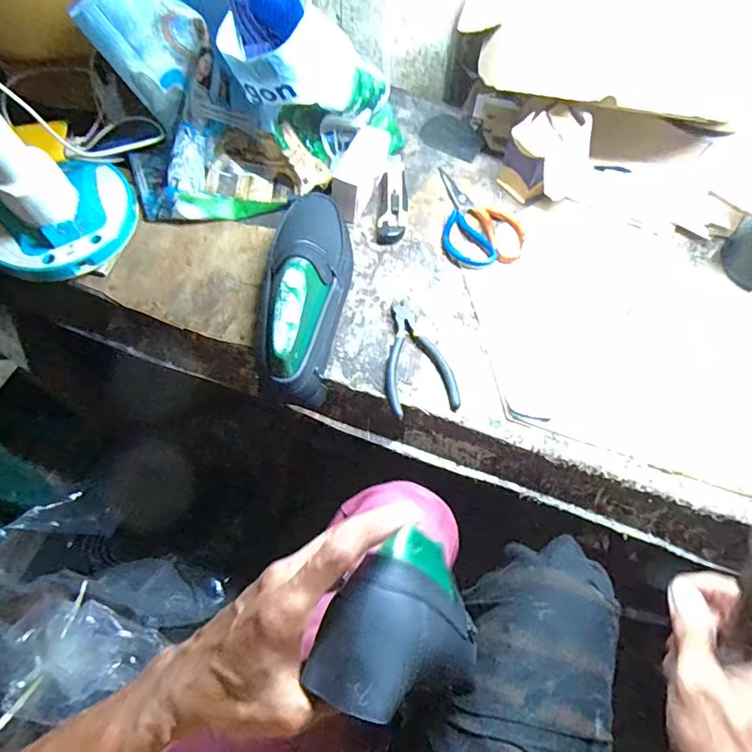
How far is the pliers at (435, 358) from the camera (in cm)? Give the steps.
Opposite edges: (393, 303), (456, 411)
Physical span across the line of sight ≈ 14.1 cm
Span in pixels = sqrt((456 - 393)^2 + (411 - 303)^2) = 125 px
Focal length ≈ 480 px
Depth = focal length * physical span / span in pixels = 480 * 14.1 / 125 = 54.1 cm
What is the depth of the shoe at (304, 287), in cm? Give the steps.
Opposite edges: (326, 194), (279, 401)
Physical span across the line of sight ≈ 23.5 cm
Span in pixels = sqrt((326 - 279)^2 + (401 - 194)^2) = 212 px
Depth = focal length * physical span / span in pixels = 480 * 23.5 / 212 = 53.2 cm
